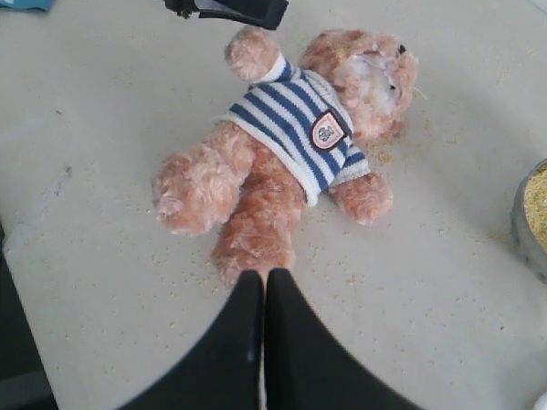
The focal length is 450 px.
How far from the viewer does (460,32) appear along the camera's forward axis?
583 mm

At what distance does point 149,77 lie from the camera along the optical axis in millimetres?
545

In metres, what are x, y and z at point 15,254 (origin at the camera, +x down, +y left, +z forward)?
(0.047, 0.250, 0.439)

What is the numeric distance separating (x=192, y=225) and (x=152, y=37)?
353mm

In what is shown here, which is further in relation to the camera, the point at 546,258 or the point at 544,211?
the point at 544,211

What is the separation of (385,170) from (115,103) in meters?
0.321

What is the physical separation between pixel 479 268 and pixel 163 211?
30.2 centimetres

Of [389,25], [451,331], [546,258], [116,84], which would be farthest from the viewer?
[389,25]

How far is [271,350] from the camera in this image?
9.5 centimetres

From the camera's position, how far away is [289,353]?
80mm

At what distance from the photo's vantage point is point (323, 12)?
600mm

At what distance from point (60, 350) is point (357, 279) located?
272 millimetres

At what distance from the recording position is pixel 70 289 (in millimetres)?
424

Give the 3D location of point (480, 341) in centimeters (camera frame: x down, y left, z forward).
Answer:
(11.9, -18.2, 40.8)

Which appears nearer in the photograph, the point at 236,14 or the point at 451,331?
the point at 236,14

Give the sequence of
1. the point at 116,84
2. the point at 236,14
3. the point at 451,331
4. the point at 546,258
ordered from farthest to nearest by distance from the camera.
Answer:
1. the point at 116,84
2. the point at 451,331
3. the point at 546,258
4. the point at 236,14

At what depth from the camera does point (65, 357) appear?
15.62 inches

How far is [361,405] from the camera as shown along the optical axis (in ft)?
0.212

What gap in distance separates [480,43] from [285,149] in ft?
1.138

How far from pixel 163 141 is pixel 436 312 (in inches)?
13.03

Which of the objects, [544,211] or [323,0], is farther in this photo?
[323,0]

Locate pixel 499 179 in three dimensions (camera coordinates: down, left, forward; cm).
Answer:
(-2.7, -24.0, 48.3)

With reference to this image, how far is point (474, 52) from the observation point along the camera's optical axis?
56.7 cm
